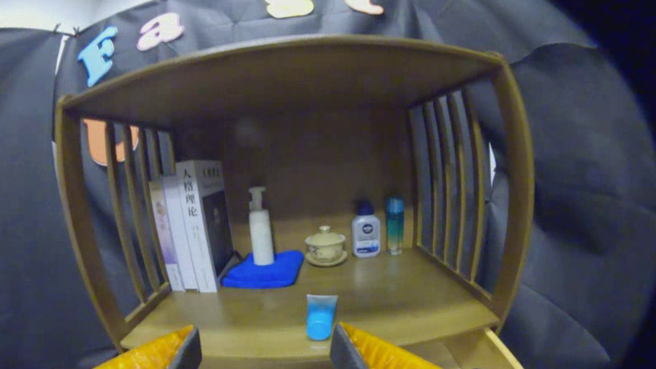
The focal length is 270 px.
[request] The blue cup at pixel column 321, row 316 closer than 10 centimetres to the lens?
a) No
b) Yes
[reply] a
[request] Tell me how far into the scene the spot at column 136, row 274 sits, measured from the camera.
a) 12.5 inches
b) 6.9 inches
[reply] a
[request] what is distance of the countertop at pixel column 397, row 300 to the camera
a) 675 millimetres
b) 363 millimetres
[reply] b
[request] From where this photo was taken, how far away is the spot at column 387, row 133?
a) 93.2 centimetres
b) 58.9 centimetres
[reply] b
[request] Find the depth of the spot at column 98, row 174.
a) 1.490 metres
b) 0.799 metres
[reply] b
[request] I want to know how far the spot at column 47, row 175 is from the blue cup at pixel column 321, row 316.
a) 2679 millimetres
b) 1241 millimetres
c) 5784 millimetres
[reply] b
